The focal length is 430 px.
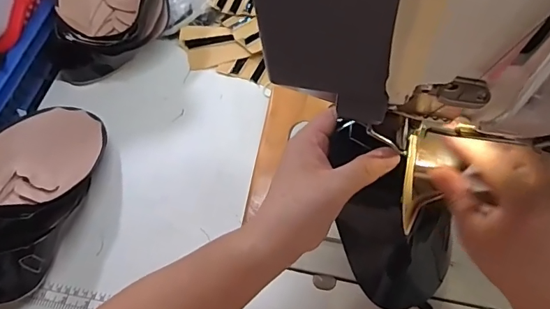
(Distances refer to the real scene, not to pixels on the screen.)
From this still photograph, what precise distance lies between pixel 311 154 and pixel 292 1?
163 millimetres

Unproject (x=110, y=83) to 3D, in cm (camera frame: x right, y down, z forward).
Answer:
(-22.4, -9.6, 60.0)

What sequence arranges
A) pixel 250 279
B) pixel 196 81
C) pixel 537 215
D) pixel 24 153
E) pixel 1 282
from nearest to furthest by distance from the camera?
1. pixel 537 215
2. pixel 250 279
3. pixel 1 282
4. pixel 24 153
5. pixel 196 81

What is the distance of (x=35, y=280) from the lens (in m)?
0.451

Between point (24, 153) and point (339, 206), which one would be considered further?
point (24, 153)

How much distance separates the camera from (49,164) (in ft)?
1.713

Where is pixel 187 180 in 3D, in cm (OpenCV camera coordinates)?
(-10.6, 3.2, 53.0)

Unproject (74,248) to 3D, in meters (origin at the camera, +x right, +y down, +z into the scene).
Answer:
(-0.224, 0.106, 0.486)

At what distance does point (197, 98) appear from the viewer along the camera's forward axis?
591mm

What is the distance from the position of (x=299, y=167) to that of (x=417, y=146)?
3.50 inches

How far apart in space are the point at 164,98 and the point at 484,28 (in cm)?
49.3

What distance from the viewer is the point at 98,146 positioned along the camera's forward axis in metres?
0.532

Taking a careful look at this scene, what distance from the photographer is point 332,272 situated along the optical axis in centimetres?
46.1

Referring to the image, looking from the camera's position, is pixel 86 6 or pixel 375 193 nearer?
pixel 375 193

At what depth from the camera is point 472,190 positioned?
11.47 inches

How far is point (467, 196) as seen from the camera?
293 mm

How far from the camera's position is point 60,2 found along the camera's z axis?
58.4 centimetres

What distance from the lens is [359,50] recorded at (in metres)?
0.180

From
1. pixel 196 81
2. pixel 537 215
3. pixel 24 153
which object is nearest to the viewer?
pixel 537 215

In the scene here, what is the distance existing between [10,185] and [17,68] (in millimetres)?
155

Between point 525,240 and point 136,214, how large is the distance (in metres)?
0.398

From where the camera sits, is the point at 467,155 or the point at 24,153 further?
the point at 24,153

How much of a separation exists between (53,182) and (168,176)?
0.431 feet
